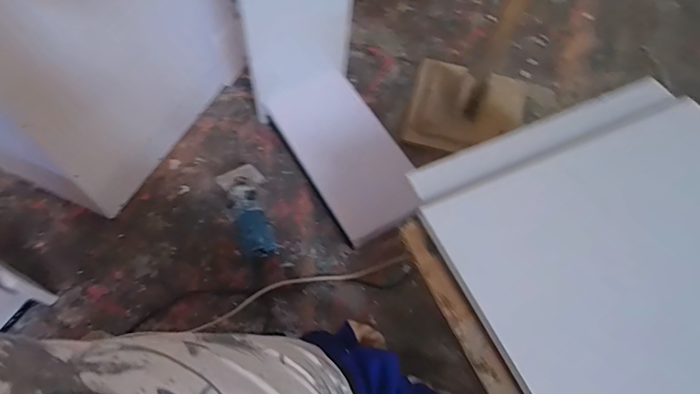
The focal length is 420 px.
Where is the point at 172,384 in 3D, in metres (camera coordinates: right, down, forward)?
(-0.084, 0.089, 0.197)

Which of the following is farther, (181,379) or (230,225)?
(230,225)

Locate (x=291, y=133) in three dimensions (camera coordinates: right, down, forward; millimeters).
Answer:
(-164, -178, 1168)

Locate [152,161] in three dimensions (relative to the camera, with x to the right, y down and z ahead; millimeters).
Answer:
(-534, -96, 1126)

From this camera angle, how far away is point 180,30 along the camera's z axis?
3.515 ft

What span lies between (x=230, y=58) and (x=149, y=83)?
0.777 ft

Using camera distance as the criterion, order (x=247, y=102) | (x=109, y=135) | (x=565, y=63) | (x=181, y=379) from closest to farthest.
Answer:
(x=181, y=379) < (x=109, y=135) < (x=247, y=102) < (x=565, y=63)

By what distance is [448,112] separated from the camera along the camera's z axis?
1.17 m

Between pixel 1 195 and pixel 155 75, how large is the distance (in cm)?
48.3

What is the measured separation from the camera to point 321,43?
104.0 centimetres

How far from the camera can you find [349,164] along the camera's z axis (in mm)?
1182

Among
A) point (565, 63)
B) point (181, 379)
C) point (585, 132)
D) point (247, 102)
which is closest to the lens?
point (181, 379)

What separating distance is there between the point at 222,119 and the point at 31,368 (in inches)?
43.35

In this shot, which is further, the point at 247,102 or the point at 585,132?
the point at 247,102

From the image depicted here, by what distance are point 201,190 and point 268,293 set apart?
0.34 meters

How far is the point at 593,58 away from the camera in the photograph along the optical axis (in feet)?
4.46

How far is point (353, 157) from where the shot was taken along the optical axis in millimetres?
1174

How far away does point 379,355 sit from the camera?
559 millimetres

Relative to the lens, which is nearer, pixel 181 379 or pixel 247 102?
pixel 181 379

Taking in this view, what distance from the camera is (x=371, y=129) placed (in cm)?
114.8

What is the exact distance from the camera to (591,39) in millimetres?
1404

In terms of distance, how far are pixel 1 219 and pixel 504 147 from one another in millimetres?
1156

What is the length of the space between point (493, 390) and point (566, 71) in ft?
3.80
